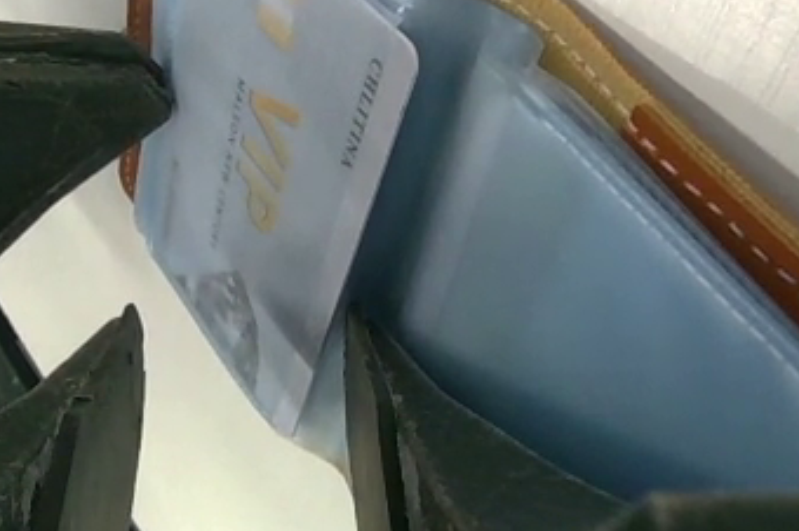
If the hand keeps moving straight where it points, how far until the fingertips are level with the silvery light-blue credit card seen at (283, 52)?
about 0.8 in
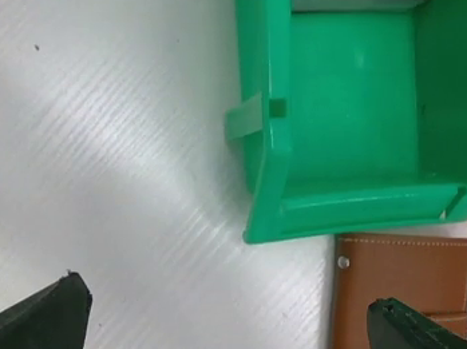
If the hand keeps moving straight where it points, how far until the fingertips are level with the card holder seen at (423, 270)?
about 3.5 in
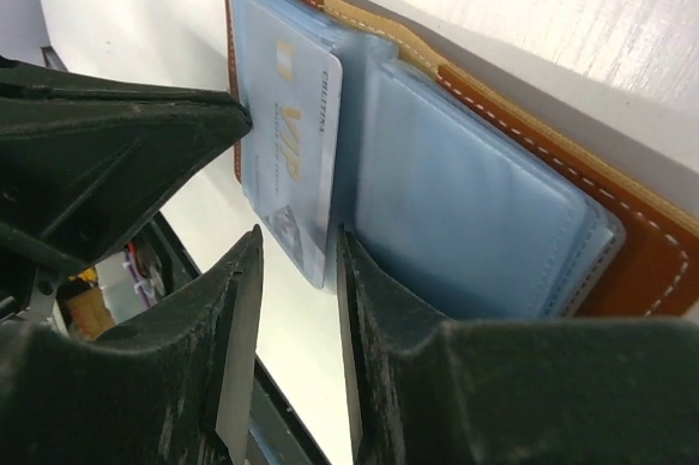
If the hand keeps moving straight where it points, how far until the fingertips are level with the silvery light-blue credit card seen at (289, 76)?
about 1.1 in
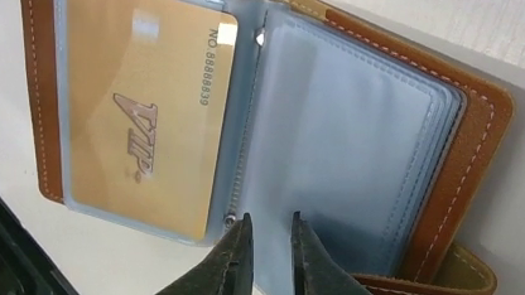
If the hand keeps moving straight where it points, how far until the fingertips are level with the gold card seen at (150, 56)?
about 1.7 in
